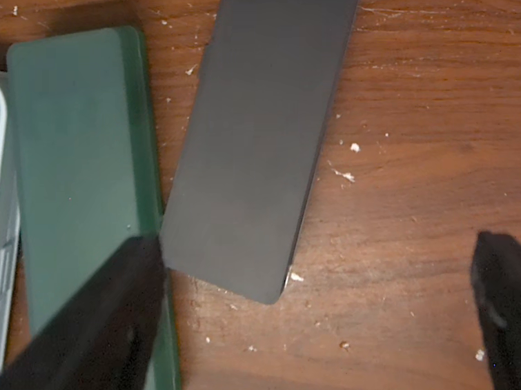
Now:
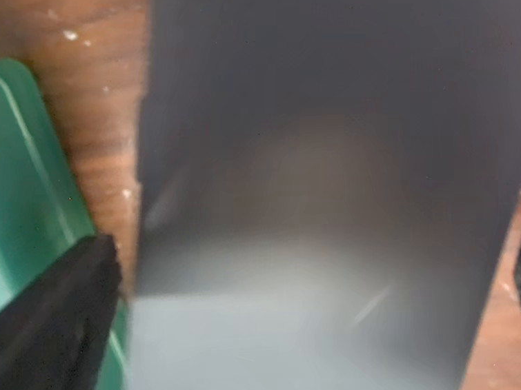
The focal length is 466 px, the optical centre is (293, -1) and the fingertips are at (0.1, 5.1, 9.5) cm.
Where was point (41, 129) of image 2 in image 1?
[142, 62]
